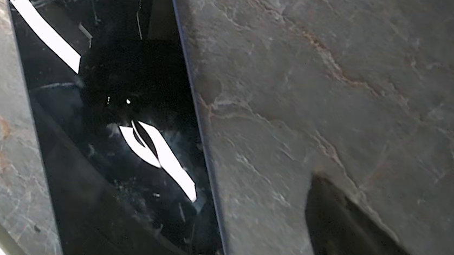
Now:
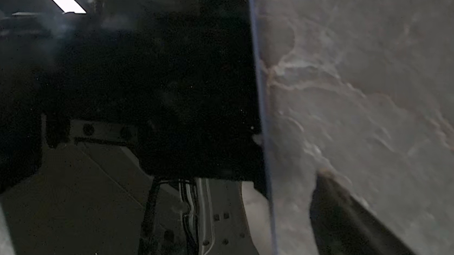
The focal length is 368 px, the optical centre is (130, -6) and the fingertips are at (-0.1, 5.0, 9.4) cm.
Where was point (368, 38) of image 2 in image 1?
[265, 85]
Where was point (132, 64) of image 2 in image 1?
[127, 103]
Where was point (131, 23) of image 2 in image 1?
[122, 77]
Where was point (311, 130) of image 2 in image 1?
[239, 145]
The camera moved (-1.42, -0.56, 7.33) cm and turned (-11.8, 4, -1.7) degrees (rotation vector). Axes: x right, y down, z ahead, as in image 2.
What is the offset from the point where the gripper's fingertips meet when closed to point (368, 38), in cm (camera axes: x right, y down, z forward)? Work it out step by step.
Match in image 1: (265, 85)
Lens distortion: small
Without the rotation = (265, 85) rotated by (11.8, -4, 1.7) degrees = (232, 10)
Shift in x = 232 - 368 = -136 px
Pixels from centre = 232 - 130 = 102 px
Depth = (focal length · move right - pixels from centre · move ahead) / shift = (368 · (-1.42) - 102 · 7.33) / (-136) = (-522.56 - 747.66) / (-136) = -1270.22 / (-136) = 9.3 cm
Right of the camera = (x - centre x) · depth / focal length = (368 - 130) · 9.3 / 368 = 6.0 cm
Down from the camera = (y - centre y) · depth / focal length = (38 - (-6)) · 9.3 / 368 = 1.1 cm
From the fingertips = (right, down, depth) - fingertips = (6.0, 1.1, 9.3) - (-0.1, 5.0, 9.4) = (6.1, -3.9, -0.1) cm
Between the fingers? no
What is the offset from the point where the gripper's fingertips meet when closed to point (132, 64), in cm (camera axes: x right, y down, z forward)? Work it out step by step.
Match in image 1: (127, 103)
Lens distortion: small, but non-square pixels can throw off triangulation
Estimated depth ≈ 9.3 cm
Right of the camera = (x - centre x) · depth / focal length = (132 - 130) · 9.3 / 368 = 0.1 cm
Down from the camera = (y - centre y) · depth / focal length = (64 - (-6)) · 9.3 / 368 = 1.8 cm
From the fingertips = (right, down, depth) - fingertips = (0.1, 1.8, 9.3) - (-0.1, 5.0, 9.4) = (0.2, -3.2, -0.1) cm
Between the fingers? no
